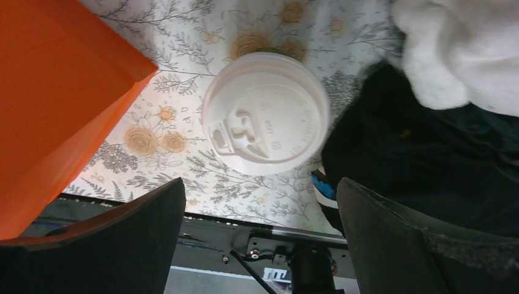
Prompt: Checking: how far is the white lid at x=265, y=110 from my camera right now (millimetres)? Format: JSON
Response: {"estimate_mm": 173}

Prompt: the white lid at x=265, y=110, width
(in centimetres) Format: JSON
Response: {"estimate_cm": 8.2}

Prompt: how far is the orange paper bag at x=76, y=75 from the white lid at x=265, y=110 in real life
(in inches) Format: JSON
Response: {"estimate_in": 5.4}

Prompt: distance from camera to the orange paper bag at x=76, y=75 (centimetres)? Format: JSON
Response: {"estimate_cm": 18.5}

